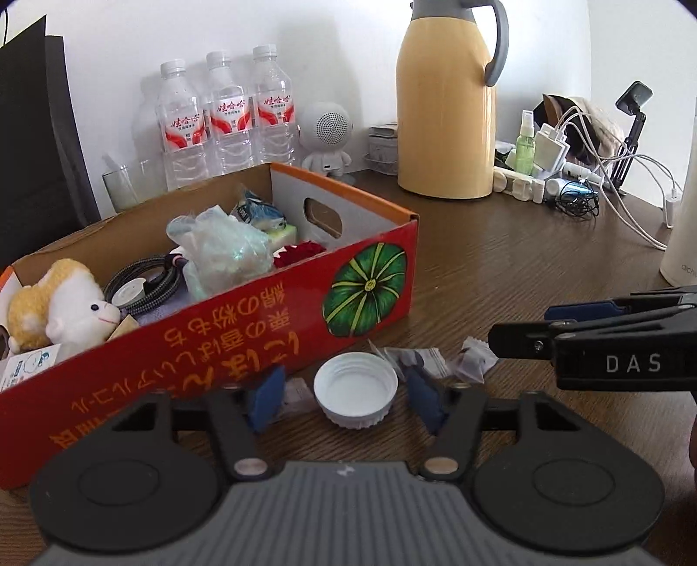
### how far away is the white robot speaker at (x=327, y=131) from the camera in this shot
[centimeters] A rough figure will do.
41 centimeters from the camera.

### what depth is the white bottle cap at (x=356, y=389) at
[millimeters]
Estimated at 149 millimeters.

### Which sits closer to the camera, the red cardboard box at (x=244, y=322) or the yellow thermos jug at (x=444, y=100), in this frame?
The closer one is the red cardboard box.

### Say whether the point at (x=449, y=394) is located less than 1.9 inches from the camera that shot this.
No.

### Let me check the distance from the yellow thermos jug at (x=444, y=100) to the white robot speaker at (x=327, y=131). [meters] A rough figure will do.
Somewhere around 0.17 meters.

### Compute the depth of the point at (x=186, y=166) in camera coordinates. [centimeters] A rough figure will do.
Close to 35 centimeters.

